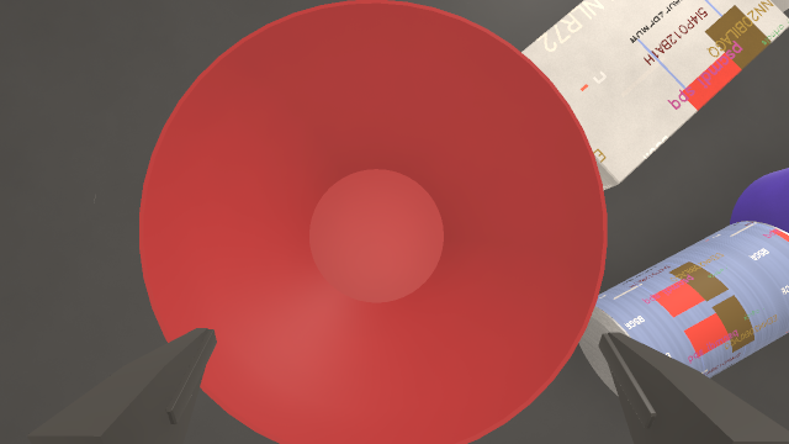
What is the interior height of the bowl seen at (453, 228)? 84 mm
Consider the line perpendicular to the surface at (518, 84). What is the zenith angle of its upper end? 62°
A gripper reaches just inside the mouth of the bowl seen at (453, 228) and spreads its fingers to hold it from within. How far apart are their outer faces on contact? 214 mm
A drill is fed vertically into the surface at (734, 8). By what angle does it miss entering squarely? 0°
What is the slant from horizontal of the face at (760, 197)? 90°
